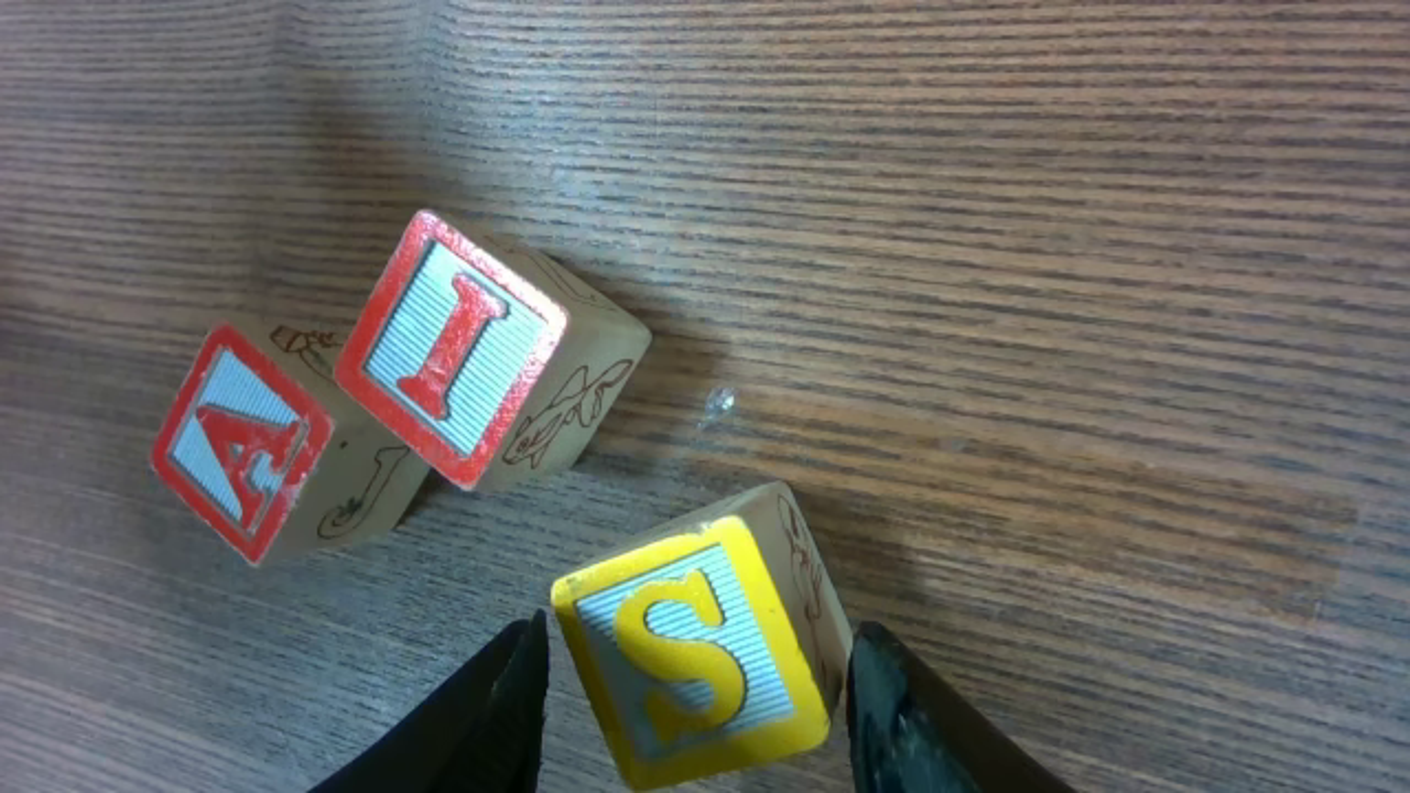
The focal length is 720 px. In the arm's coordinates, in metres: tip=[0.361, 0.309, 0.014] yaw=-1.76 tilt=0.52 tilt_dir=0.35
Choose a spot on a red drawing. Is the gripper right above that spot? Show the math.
Red drawing: at (569, 408)
Spot straight below the gripper: (696, 657)
Error right in the image ≈ -0.023 m
Error up in the image ≈ 0.033 m
Image right, in the arm's axes = (cos(yaw), sin(yaw)) = (cos(-1.76), sin(-1.76)) = (-0.188, -0.982)
Image up, in the arm's axes = (-sin(yaw), cos(yaw)) = (0.982, -0.188)
Move = error right × image right + error up × image up = -0.023 × (-0.188, -0.982) + 0.033 × (0.982, -0.188) = (0.037, 0.016) m
Goal = tip + move = (0.361, 0.309) + (0.037, 0.016) = (0.398, 0.325) m
Length of the move = √(0.037² + 0.016²) = 0.040 m
Lined up (within 0.02 m)? 0.040 ≥ 0.02, so no
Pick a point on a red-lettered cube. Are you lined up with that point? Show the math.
Red-lettered cube: at (276, 459)
Spot straight below the gripper: (696, 657)
Error right in the image ≈ -0.067 m
Error up in the image ≈ 0.025 m
Image right, in the arm's axes = (cos(yaw), sin(yaw)) = (cos(-1.76), sin(-1.76)) = (-0.188, -0.982)
Image up, in the arm's axes = (-sin(yaw), cos(yaw)) = (0.982, -0.188)
Move = error right × image right + error up × image up = -0.067 × (-0.188, -0.982) + 0.025 × (0.982, -0.188) = (0.037, 0.061) m
Goal = tip + move = (0.361, 0.309) + (0.037, 0.061) = (0.398, 0.370) m
Length of the move = √(0.037² + 0.061²) = 0.071 m
Lined up (within 0.02 m)? 0.071 ≥ 0.02, so no
